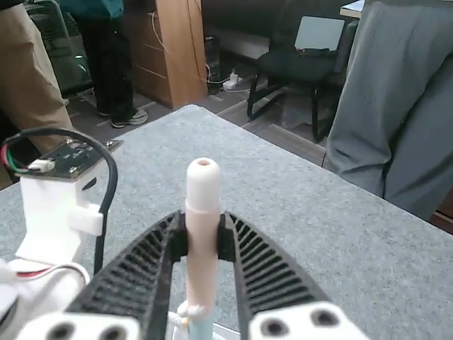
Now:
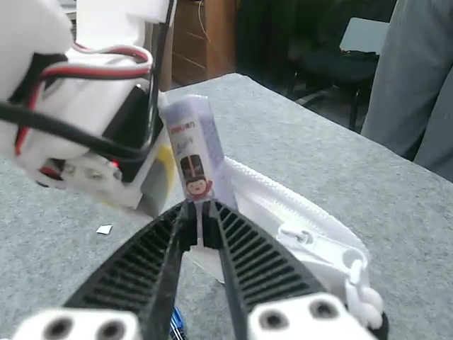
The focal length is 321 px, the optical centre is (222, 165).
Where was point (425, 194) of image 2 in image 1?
[370, 220]
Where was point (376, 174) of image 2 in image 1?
[327, 204]
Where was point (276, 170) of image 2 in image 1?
[236, 213]
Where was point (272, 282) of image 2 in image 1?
on the gripper
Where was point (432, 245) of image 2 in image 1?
[377, 274]
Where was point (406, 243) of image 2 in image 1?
[355, 276]
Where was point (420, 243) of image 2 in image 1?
[367, 274]
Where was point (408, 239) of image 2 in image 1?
[356, 271]
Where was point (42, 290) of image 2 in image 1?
out of view
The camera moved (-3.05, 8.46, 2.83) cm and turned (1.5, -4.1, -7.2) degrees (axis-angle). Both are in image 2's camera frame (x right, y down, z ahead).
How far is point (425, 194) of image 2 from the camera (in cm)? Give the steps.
Match in image 1: (370, 220)
Lens distortion: small
With the camera's turn undone = (370, 220) rotated by (-1.5, 4.1, 7.2) degrees = (391, 251)
Parallax in y = 251 - 194 = 57 px
Pixels from centre = 251 - 165 = 86 px
Depth = (focal length * move down - pixels from centre * move ahead) / parallax = (321 * 8.46 - 86 * 2.83) / 57 = (2715.66 - 243.38) / 57 = 2472.28 / 57 = 43.4 cm
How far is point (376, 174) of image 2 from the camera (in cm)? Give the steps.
Match in image 1: (327, 204)
Lens distortion: small
With the camera's turn undone = (327, 204) rotated by (-1.5, 4.1, 7.2) degrees = (347, 228)
Parallax in y = 228 - 174 = 54 px
Pixels from centre = 228 - 165 = 63 px
Depth = (focal length * move down - pixels from centre * move ahead) / parallax = (321 * 8.46 - 63 * 2.83) / 54 = (2715.66 - 178.29) / 54 = 2537.37 / 54 = 47.0 cm
